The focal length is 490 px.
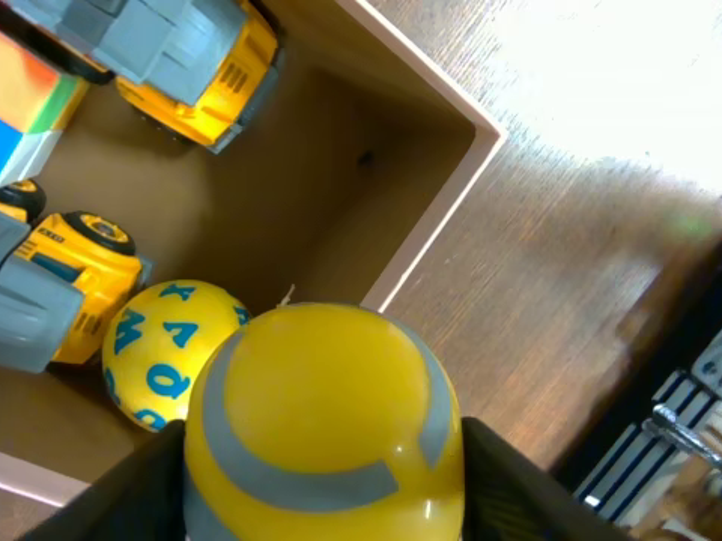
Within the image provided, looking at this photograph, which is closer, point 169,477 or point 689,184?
point 169,477

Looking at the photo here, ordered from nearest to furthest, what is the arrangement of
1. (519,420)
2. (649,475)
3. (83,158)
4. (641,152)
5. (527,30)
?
1. (83,158)
2. (527,30)
3. (641,152)
4. (519,420)
5. (649,475)

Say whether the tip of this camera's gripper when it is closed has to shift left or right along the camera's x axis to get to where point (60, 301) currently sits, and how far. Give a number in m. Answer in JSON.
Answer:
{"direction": "left", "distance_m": 0.101}

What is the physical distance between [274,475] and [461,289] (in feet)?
0.78

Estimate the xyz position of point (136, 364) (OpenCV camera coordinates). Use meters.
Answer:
(-0.084, 0.035, 0.176)

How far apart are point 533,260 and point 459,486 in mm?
246

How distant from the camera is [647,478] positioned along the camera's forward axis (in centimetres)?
37.8

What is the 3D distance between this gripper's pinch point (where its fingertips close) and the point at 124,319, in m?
0.12

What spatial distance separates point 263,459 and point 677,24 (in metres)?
0.34

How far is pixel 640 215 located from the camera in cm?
32.2

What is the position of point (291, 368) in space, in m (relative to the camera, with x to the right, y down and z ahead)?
(-0.012, 0.016, 0.080)

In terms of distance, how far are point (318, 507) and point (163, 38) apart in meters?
0.14

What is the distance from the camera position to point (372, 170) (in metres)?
0.25

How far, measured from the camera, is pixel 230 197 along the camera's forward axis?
238 mm

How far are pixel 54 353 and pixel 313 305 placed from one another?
0.445 feet

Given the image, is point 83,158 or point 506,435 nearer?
point 83,158

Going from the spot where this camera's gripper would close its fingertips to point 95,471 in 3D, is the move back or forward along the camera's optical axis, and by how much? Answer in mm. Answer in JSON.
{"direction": "forward", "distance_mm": 73}

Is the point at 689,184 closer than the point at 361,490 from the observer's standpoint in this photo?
No

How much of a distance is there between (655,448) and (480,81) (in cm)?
29.5

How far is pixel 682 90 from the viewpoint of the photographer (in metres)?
0.30

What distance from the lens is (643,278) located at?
339 mm

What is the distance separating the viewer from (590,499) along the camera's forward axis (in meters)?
0.37

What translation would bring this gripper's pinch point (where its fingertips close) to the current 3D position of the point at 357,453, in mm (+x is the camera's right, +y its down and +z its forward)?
(7, -6, -21)

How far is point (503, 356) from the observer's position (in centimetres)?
32.2

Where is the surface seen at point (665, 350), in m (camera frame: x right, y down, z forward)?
(0.216, 0.057, 0.359)

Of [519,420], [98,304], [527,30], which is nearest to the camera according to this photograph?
[98,304]

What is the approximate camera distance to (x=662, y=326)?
1.171 feet
